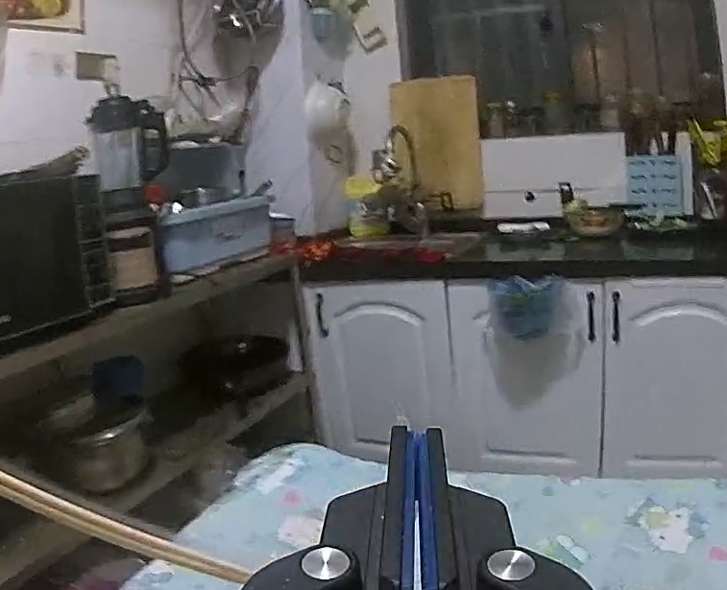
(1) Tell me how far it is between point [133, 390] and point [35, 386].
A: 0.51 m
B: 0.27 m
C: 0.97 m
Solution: B
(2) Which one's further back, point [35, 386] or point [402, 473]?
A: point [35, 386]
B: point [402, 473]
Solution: A
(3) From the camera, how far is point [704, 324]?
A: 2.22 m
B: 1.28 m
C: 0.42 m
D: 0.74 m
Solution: B
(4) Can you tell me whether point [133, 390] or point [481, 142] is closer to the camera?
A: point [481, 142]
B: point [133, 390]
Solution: B
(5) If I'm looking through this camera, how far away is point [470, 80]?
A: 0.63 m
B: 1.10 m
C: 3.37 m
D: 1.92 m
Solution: D
